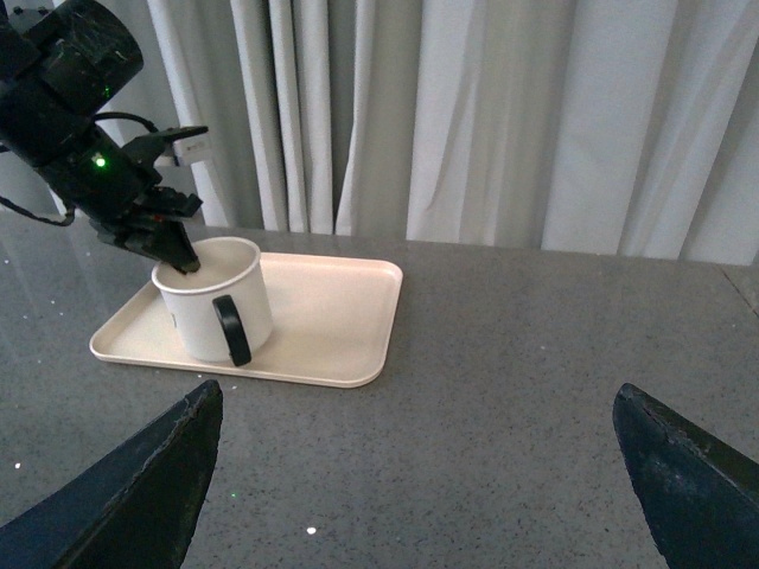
<question>teleop here, will the mug near (219, 308) fit between the pads at 2 inches open?</question>
<answer>No</answer>
<question>Please report the distance between the lens and the mug near (219, 308). Report lengths in inches. Just the number.</question>
<answer>16.0</answer>
